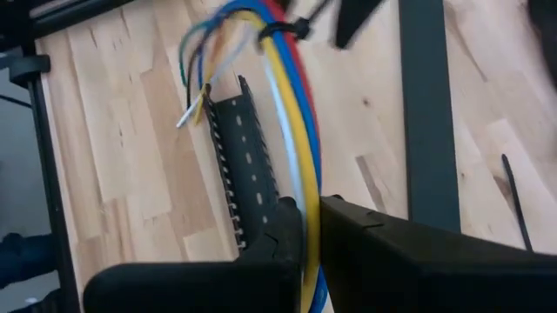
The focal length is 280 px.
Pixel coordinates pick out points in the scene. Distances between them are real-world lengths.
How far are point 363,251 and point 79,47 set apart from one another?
1.592 ft

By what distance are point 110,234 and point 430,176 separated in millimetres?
380

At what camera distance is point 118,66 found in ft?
1.266

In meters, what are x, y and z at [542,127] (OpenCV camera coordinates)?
(0.293, -0.035, 0.312)

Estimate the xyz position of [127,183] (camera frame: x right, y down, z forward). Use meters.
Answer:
(-0.190, 0.032, 0.352)

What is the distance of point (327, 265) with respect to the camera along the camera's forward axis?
0.078 meters

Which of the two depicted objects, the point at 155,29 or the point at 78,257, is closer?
the point at 78,257

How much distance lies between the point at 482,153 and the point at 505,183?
3.9cm

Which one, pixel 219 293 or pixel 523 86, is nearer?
pixel 219 293

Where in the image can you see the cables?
[291,103]

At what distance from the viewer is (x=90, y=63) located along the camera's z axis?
39.1cm

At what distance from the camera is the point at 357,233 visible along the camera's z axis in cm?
6.6

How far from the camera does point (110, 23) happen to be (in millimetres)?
400

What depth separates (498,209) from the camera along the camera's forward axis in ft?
0.987

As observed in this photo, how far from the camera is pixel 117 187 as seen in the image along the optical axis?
353mm

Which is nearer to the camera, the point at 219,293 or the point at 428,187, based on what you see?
the point at 219,293

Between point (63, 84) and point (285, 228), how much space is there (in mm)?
450

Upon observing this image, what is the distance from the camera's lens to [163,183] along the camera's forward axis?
13.69 inches
